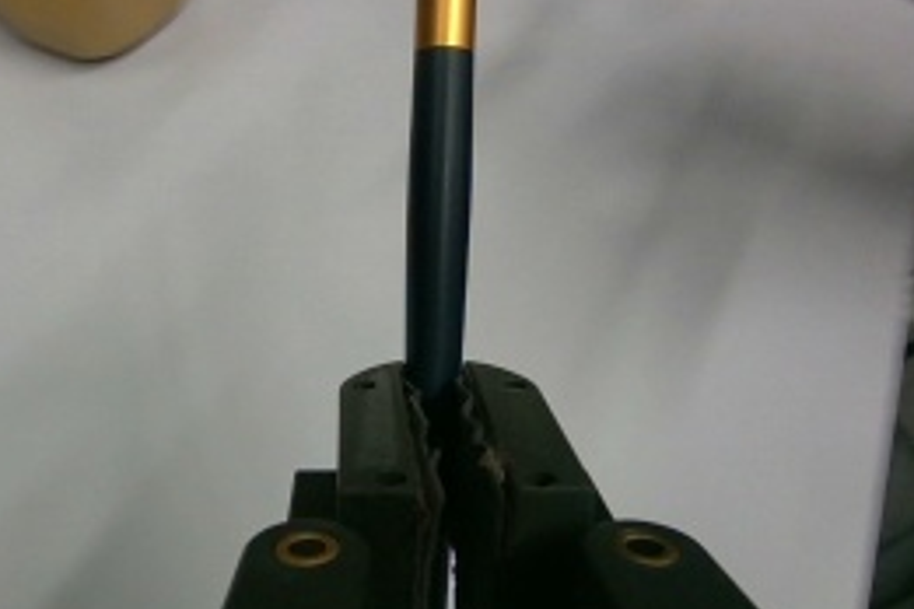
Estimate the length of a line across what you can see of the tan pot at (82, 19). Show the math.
Physical size ~ 5.9 cm
Opposite edges: (1, 24), (169, 24)
Size in the image = 169 - 1 = 168 px
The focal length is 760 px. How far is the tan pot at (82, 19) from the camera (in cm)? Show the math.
Depth = focal length * physical size / size in the image = 760 * 5.9 / 168 = 26.7 cm
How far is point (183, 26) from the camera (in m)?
0.295
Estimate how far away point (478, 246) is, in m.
0.273
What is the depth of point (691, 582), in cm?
6.5
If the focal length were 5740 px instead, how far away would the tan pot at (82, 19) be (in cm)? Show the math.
Depth = focal length * physical size / size in the image = 5740 * 5.9 / 168 = 201.6 cm
